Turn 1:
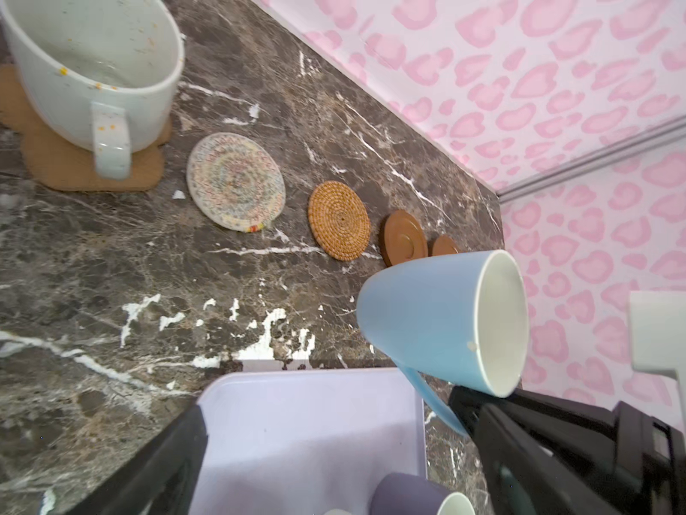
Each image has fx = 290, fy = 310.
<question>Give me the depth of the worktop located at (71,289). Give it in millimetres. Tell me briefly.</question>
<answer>Maybe 214 mm.</answer>
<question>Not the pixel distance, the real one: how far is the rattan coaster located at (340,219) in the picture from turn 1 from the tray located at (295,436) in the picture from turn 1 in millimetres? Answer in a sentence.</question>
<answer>It comes to 247 mm.</answer>
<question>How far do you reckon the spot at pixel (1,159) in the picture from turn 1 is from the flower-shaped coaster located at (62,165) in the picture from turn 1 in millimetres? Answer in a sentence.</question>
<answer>They're about 33 mm apart.</answer>
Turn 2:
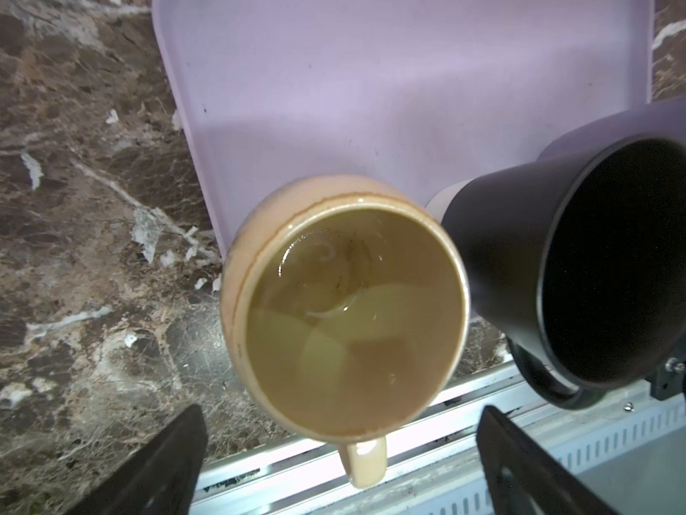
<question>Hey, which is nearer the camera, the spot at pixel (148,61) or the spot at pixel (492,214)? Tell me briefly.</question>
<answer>The spot at pixel (492,214), by the look of it.</answer>
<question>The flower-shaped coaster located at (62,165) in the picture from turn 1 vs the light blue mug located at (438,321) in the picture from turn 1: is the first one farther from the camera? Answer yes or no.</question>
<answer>yes</answer>
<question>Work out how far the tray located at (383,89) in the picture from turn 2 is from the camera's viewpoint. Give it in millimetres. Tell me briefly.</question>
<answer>Estimated at 173 mm.</answer>
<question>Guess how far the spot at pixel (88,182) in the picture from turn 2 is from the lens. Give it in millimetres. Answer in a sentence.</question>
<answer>The spot at pixel (88,182) in the picture from turn 2 sits about 149 mm away.</answer>
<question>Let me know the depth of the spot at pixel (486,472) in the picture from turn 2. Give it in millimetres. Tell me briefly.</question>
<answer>90 mm or so.</answer>
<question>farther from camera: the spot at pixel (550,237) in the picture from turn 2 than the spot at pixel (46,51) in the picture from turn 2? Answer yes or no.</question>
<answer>no</answer>
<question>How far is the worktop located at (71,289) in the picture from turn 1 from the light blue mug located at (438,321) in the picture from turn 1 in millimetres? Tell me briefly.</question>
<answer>roughly 264 mm</answer>
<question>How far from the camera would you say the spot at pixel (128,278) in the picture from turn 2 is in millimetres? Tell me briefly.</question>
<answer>Roughly 161 mm from the viewpoint.</answer>
